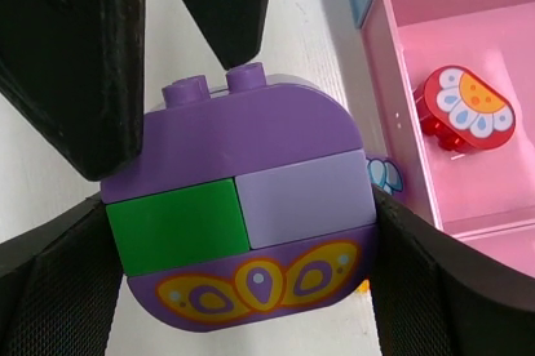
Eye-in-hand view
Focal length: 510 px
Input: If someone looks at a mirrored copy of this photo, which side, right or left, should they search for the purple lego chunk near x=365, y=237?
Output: left
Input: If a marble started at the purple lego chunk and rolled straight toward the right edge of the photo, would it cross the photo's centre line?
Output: no
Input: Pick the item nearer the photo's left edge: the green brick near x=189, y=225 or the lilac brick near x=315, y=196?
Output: the green brick
